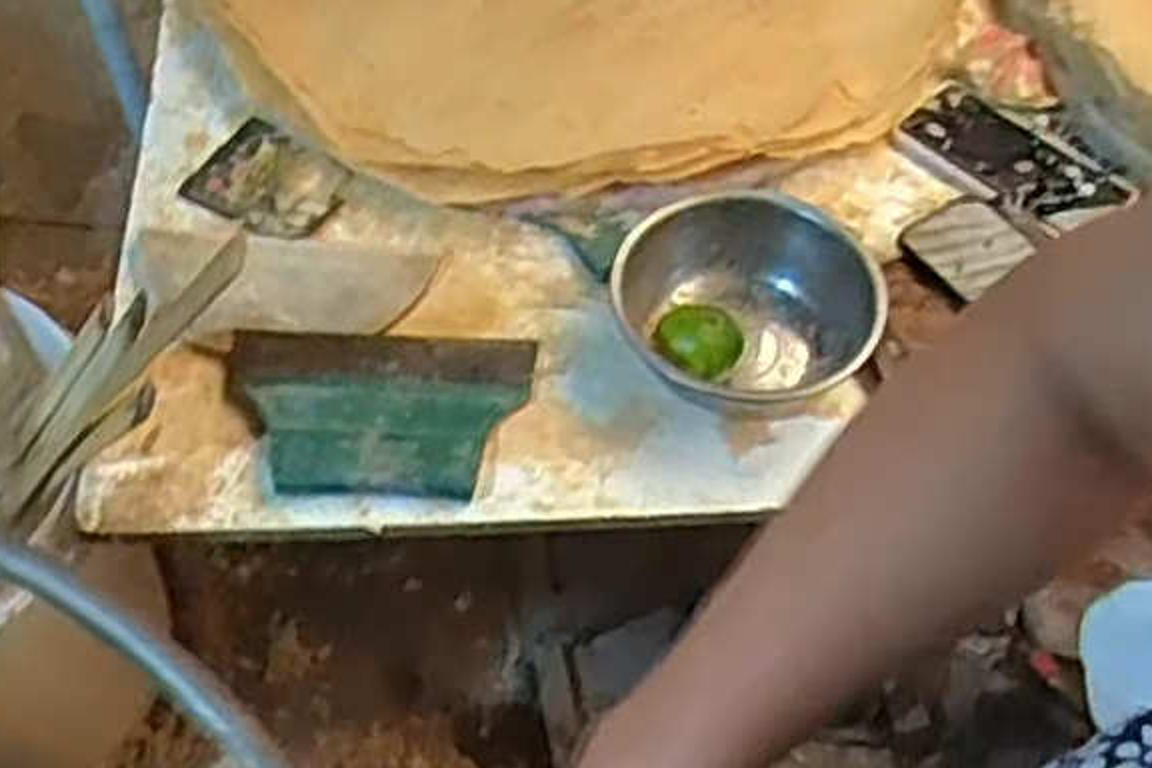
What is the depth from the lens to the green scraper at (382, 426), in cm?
82.2
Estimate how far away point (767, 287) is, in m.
0.797
